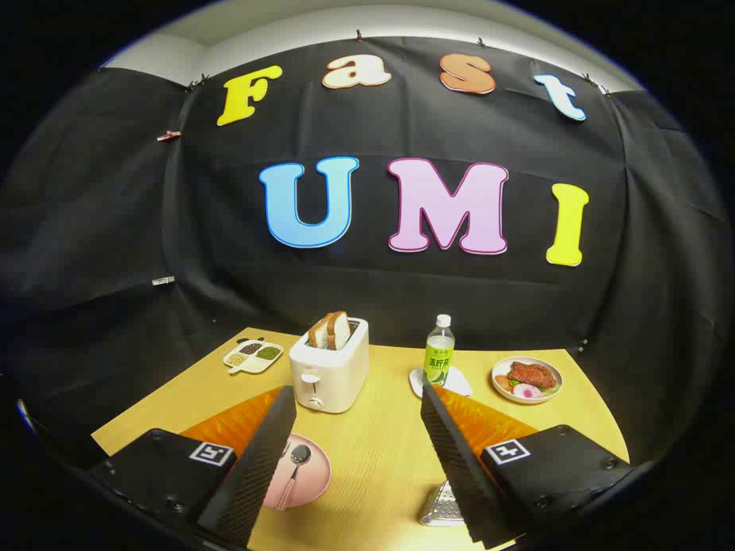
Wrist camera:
Input: Compute the depth of the spot at pixel <461, 438> in camera coordinates. (in m) Answer in JSON.
Output: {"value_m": 0.080}
Input: Is the spot at pixel <287, 371> out past 1m from the camera? Answer in JSON.
Output: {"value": false}
Input: Depth ordering question: the spot at pixel <262, 378> in front of the light wooden table seen at <379, 461> relative to the camera? Answer in JSON.
Output: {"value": false}
